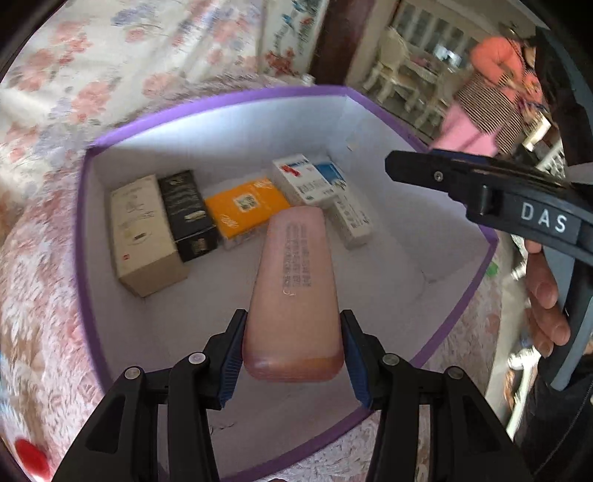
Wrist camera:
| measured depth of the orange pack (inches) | 8.3 |
